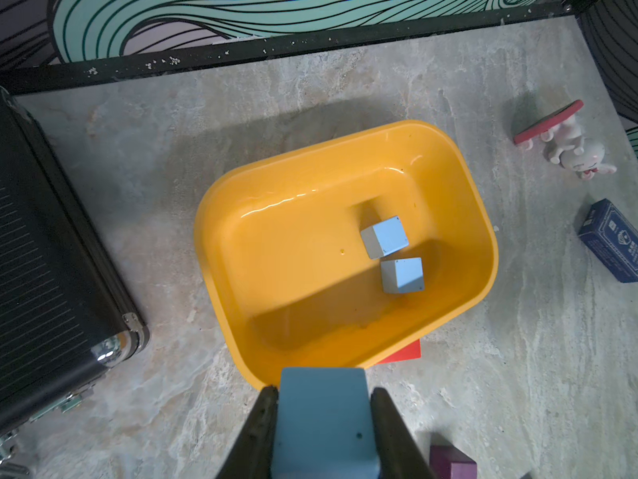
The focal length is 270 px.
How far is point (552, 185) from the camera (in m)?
0.367
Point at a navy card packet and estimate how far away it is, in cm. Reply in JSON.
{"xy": [613, 240], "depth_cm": 35.0}
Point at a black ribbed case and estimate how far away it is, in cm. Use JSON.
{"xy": [4, 248], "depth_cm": 16.0}
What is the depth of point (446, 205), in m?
0.283
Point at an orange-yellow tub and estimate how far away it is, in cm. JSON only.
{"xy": [294, 256], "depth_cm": 26.3}
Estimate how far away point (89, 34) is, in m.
0.249
